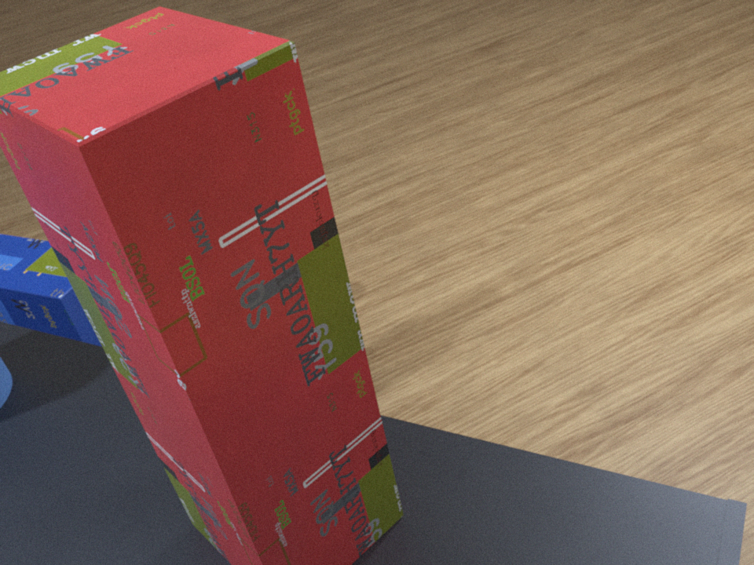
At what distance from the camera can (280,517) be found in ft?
0.961

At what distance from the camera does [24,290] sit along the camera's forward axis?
60.0 centimetres

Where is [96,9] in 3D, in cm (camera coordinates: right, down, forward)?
(-68.6, -66.7, 191.7)

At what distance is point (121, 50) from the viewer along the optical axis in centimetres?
23.6

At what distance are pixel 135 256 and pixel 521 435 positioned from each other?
0.522 m

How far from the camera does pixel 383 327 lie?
81.6 centimetres

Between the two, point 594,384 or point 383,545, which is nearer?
point 383,545

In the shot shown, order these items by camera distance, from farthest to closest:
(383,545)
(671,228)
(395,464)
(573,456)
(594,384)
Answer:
(671,228), (594,384), (573,456), (395,464), (383,545)

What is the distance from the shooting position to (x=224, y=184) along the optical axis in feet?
0.724

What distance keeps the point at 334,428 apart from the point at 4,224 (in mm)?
990

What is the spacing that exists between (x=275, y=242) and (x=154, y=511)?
0.200 m

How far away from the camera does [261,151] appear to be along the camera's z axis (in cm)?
22.6

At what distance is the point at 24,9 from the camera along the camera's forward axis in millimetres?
2029

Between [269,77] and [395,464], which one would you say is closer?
[269,77]

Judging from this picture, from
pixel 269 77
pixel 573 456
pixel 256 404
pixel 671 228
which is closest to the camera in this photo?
pixel 269 77

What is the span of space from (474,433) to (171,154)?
1.729ft

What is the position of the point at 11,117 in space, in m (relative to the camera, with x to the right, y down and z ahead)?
(-0.102, -0.046, 0.218)

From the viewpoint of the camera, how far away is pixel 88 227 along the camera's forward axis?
220 millimetres

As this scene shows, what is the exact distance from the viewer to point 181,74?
0.697 ft

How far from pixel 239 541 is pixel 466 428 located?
41.1 centimetres

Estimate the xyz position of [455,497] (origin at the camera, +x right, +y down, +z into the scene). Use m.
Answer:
(0.036, 0.098, 0.358)

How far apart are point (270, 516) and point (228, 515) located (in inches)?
0.67

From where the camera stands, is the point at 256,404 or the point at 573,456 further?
the point at 573,456
